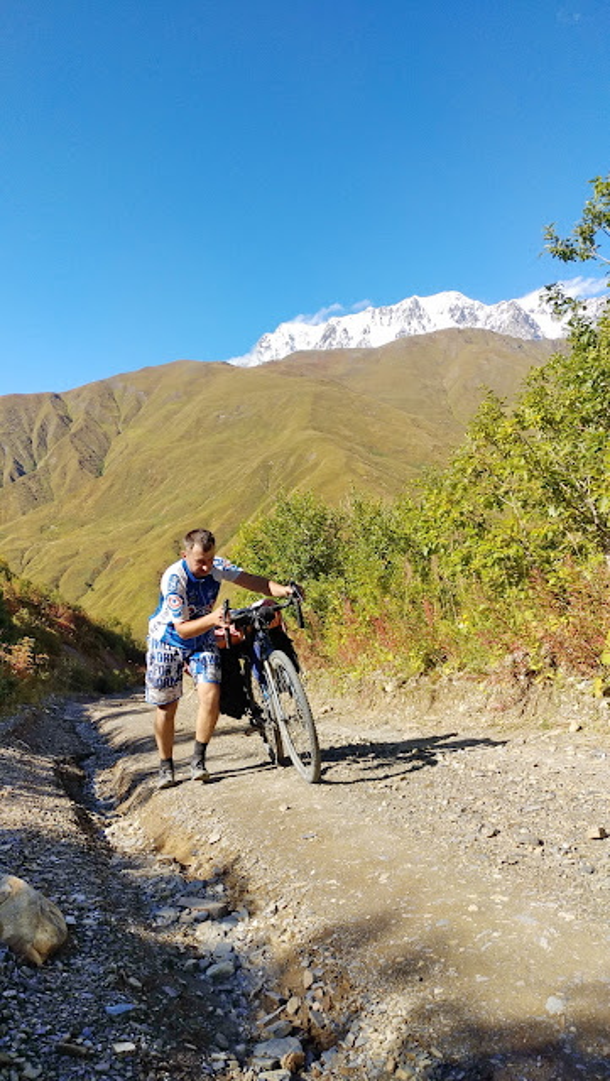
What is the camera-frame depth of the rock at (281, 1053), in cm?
239.9
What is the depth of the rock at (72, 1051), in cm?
217.8
